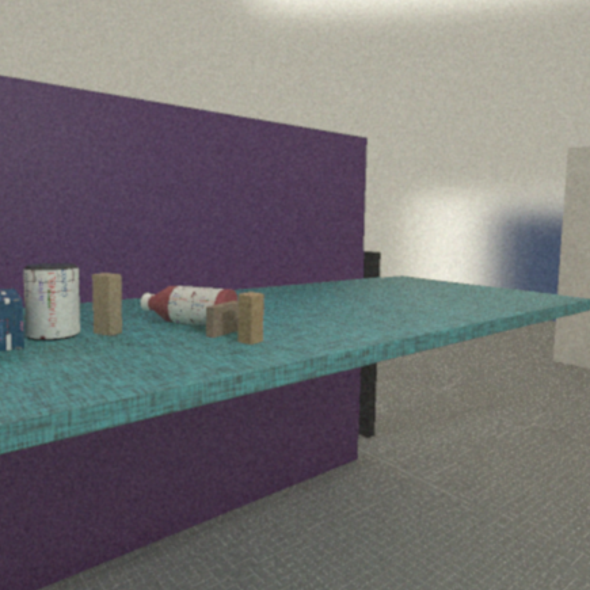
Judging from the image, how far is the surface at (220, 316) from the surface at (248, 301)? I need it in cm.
7.7 cm

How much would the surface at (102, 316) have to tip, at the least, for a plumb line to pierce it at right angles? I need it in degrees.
90 deg

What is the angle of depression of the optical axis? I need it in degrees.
9 deg

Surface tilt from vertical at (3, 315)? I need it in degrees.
0 deg

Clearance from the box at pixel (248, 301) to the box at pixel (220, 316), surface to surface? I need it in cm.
4.8 cm

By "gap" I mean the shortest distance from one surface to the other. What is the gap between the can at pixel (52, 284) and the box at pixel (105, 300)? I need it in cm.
2.0 cm

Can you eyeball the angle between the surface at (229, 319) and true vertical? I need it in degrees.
0 deg

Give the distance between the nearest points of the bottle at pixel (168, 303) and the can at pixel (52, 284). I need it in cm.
11.7 cm

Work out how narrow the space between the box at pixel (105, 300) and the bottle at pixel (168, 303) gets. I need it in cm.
7.4 cm

